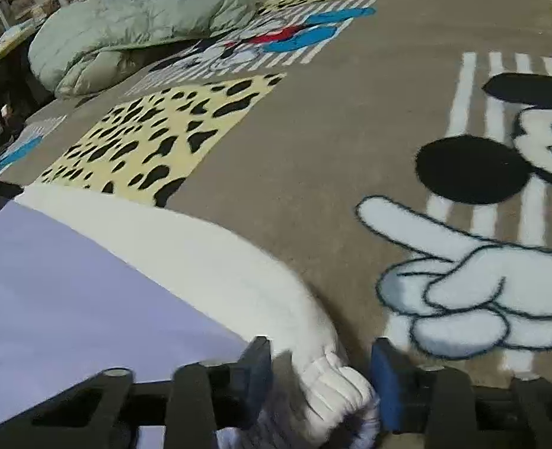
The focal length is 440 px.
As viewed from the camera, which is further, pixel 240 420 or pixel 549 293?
pixel 549 293

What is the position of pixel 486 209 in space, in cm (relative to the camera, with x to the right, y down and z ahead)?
(9.6, -0.8, 18.7)

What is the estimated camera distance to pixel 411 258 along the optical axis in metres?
0.182

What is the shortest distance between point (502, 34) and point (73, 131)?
0.559 meters

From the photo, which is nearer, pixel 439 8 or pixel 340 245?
pixel 340 245

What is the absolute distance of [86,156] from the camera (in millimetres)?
458

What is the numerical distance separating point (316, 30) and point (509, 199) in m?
0.408

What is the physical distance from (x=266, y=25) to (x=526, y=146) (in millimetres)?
531

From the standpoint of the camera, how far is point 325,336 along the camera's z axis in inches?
5.31

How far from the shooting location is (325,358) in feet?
0.422

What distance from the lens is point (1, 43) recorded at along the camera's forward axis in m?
1.114

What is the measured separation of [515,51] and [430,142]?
15.1 centimetres

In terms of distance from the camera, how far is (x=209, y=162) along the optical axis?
0.319 meters

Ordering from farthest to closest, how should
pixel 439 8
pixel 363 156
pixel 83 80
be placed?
pixel 83 80
pixel 439 8
pixel 363 156

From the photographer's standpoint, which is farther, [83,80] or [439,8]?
[83,80]

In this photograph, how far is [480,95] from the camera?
0.872 ft

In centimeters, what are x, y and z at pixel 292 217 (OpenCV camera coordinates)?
(0.9, -0.3, 23.4)

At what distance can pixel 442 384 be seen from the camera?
0.082m

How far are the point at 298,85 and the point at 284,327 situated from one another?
0.285 meters

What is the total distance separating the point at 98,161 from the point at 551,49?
0.425 metres

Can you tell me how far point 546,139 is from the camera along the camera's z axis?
208 mm

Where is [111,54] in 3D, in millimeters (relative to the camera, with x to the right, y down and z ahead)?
(-294, -299, 699)

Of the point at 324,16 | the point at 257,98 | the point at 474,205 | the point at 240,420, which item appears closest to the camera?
the point at 240,420
